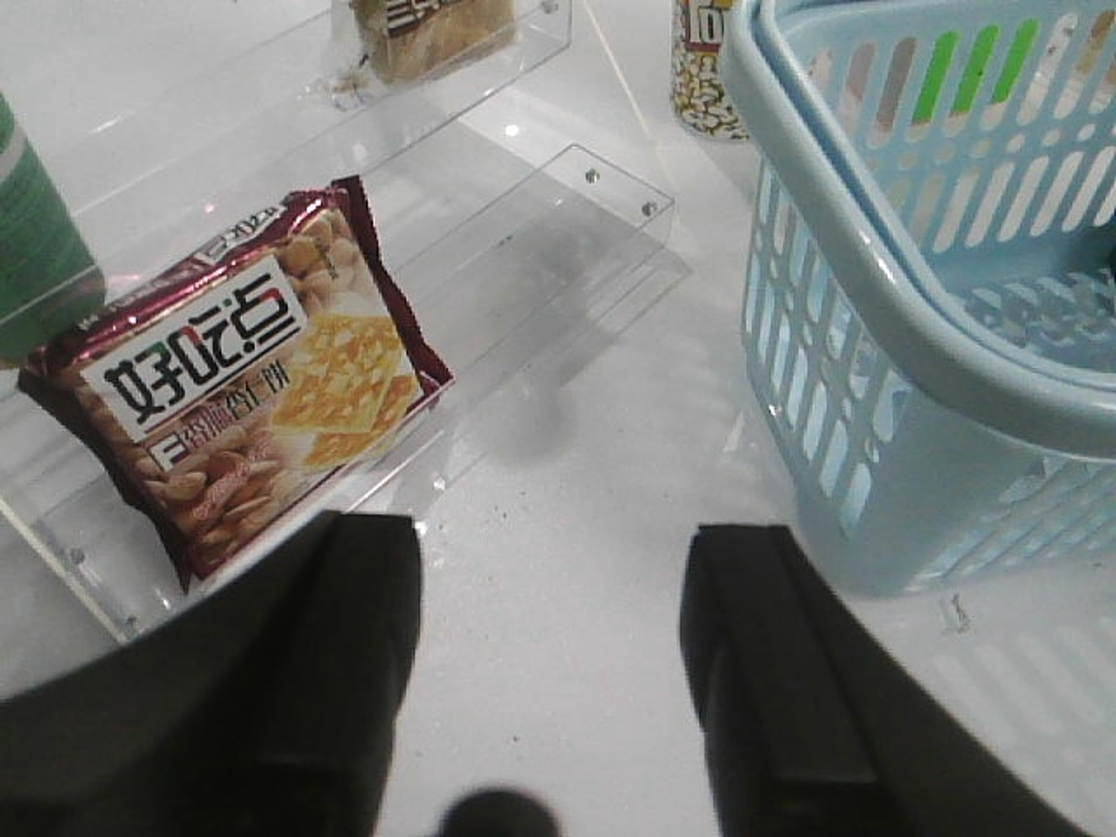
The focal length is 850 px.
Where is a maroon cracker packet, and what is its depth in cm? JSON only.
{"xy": [269, 365], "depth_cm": 34.5}
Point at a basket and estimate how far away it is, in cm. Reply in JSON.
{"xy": [932, 292], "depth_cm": 23.6}
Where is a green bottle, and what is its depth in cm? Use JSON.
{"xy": [53, 286], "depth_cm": 31.7}
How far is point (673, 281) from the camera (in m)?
0.495
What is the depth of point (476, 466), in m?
0.419
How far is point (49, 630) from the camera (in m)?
0.371
